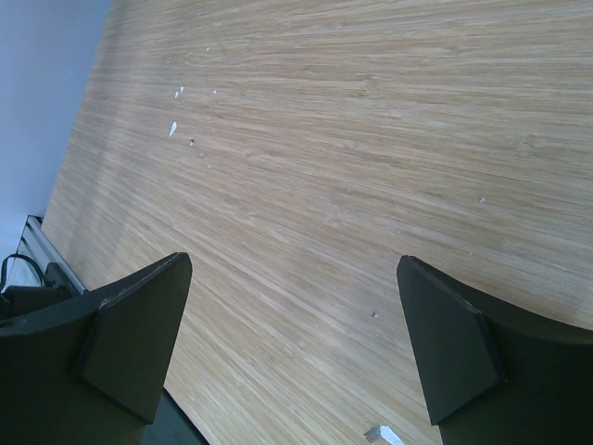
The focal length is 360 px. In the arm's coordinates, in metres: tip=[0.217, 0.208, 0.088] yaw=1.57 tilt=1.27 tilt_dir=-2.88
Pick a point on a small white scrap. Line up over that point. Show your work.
Small white scrap: at (382, 431)
Where the gripper would land: (378, 284)
Gap right in the image ≈ -0.004 m
Gap up in the image ≈ -0.075 m
Image right, in the arm's axes = (cos(yaw), sin(yaw)) = (cos(1.57), sin(1.57)) = (0.001, 1.000)
Image up, in the arm's axes = (-sin(yaw), cos(yaw)) = (-1.000, 0.001)
Move = gap right × image right + gap up × image up = -0.004 × (0.001, 1.000) + (-0.075) × (-1.000, 0.001) = (0.075, -0.004) m
Target = tip + move = (0.217, 0.208) + (0.075, -0.004) = (0.292, 0.204) m
Length of the move = √(0.075² + (-0.004)²) = 0.075 m
Already lined up (within 0.02 m)? 0.075 ≥ 0.02, so no
